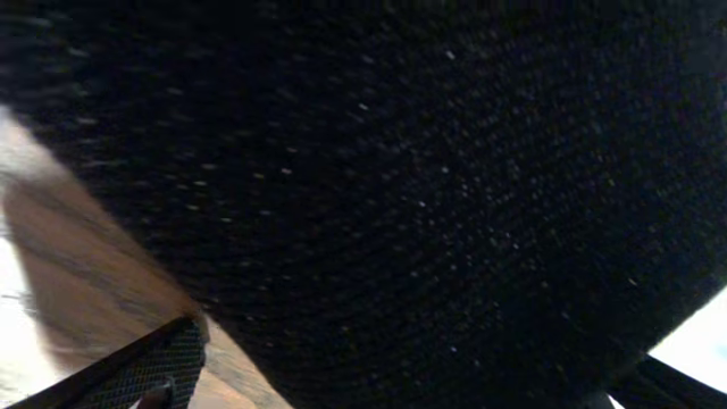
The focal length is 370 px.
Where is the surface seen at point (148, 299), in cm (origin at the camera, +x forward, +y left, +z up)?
(8.9, 5.3, -2.3)

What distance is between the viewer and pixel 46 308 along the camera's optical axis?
8.0cm

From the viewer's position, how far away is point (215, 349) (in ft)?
0.329

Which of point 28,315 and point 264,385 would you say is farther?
point 264,385

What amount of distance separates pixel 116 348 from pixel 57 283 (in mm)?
21

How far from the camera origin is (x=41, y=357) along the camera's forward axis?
83mm

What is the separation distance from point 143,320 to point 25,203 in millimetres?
36

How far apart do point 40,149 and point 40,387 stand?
56mm

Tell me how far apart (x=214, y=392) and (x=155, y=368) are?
0.100ft

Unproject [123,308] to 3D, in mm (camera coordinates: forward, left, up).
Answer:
(87, 58, -25)

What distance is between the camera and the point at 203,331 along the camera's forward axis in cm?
9.7

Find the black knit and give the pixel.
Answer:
(456, 170)

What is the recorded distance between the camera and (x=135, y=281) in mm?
87

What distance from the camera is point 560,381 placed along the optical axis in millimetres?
84

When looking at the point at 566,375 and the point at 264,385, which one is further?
the point at 264,385

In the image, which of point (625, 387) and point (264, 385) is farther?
point (264, 385)

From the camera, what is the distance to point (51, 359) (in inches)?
3.29

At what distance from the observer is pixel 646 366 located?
0.067 meters
